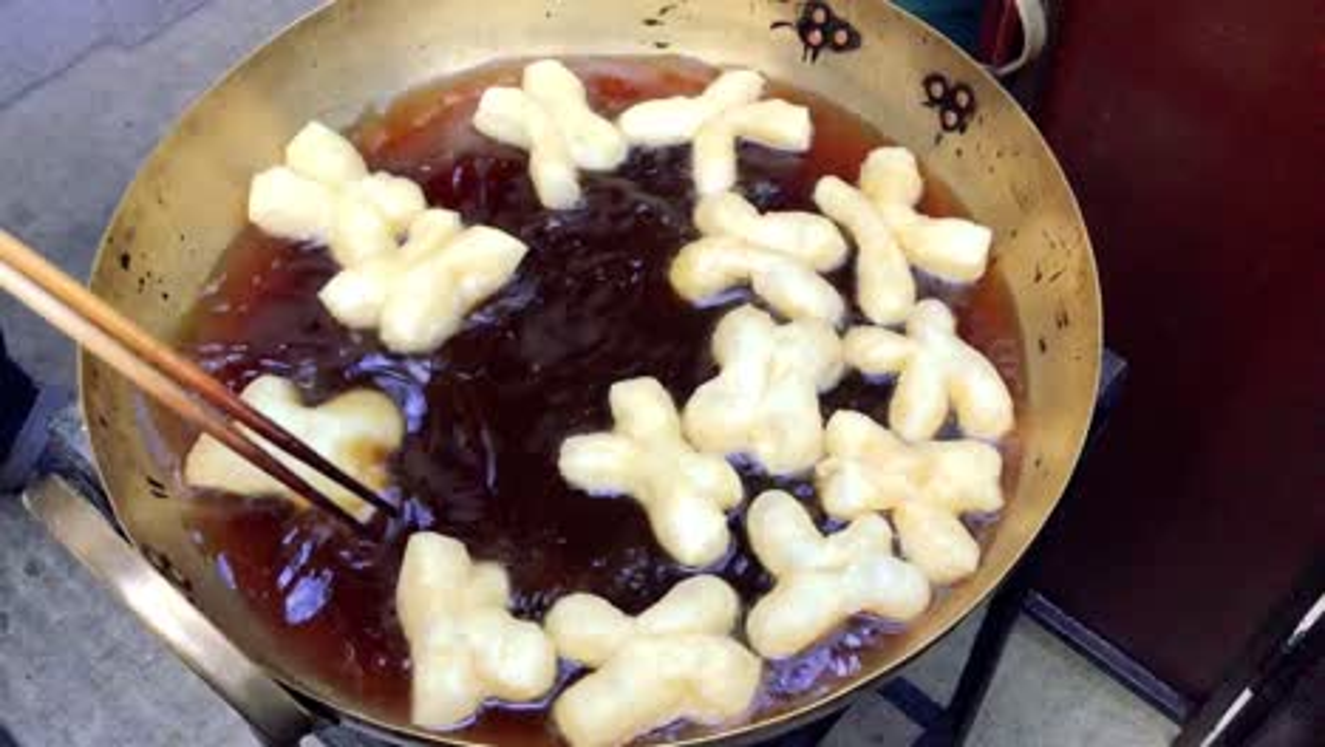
The distance of the pale uncooked dough at (318, 428) from the spot at pixel (128, 442) is about 0.082 metres.
The distance of the spot at pixel (706, 239) from the spot at pixel (564, 230) is about 0.066 metres.
The range from the camera to the pale uncooked dough at (318, 428) is 0.858 metres.
By my estimate, the spot at pixel (706, 239) is 0.931 metres from the camera.
